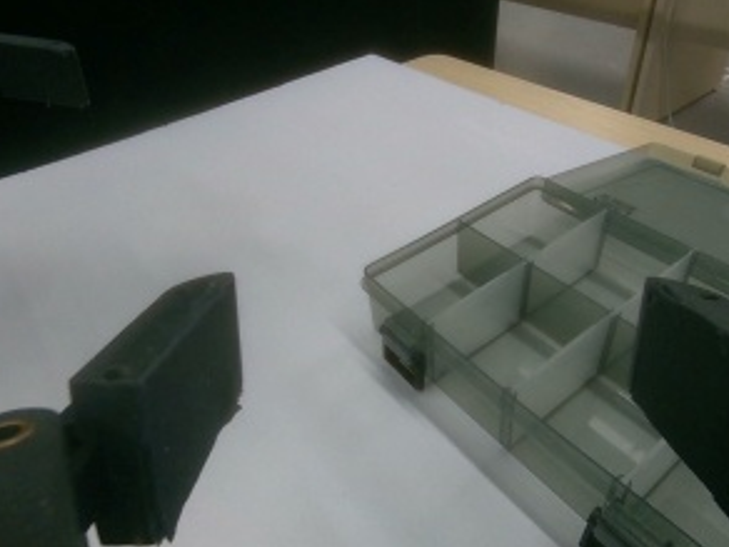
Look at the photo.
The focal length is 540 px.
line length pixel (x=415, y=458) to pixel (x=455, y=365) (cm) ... 4
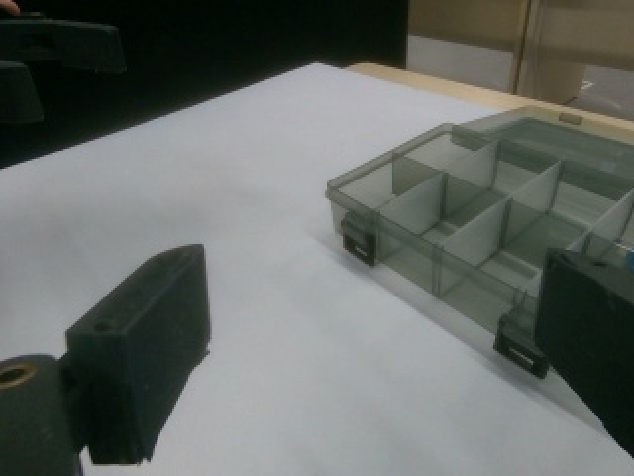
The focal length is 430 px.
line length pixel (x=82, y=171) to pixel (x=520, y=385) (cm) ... 43
